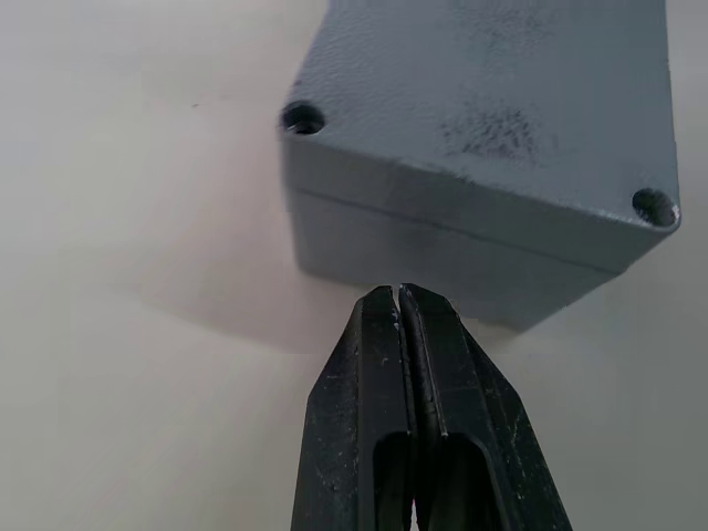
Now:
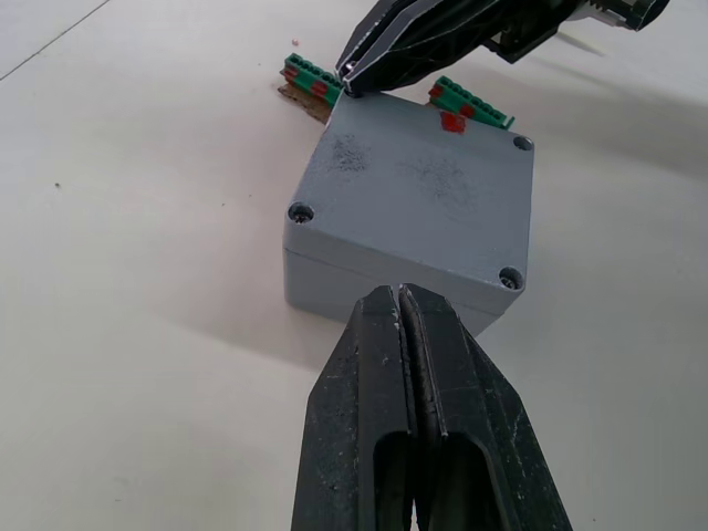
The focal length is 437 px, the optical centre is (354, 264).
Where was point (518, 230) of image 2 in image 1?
[643, 117]
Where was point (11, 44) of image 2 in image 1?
out of view
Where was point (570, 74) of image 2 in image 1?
out of view
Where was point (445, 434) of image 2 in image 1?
on the gripper
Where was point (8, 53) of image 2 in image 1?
out of view
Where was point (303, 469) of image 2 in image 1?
on the gripper
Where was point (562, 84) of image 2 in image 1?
out of view
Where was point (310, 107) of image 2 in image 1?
out of view
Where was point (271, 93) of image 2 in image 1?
out of view
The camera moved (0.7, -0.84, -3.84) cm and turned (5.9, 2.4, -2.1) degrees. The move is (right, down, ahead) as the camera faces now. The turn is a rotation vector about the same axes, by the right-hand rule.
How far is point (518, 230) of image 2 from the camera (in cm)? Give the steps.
In image 1: (643, 117)
Lens distortion: small
With the camera's turn undone = (643, 117) rotated by (-5.9, -2.4, 2.1) degrees = (614, 178)
Disparity in x = 614 - 518 = 96 px
Pixels from centre = 614 - 354 = 260 px
Depth = (focal length * move right - pixels from centre * move ahead) / disparity = (437 * 0.7 - 260 * (-3.84)) / 96 = (305.9 - (-998.4)) / 96 = 1304.3 / 96 = 13.6 cm
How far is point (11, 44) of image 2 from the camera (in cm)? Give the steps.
In image 1: out of view, so can't triangulate
Estimated depth ~ 21.3 cm
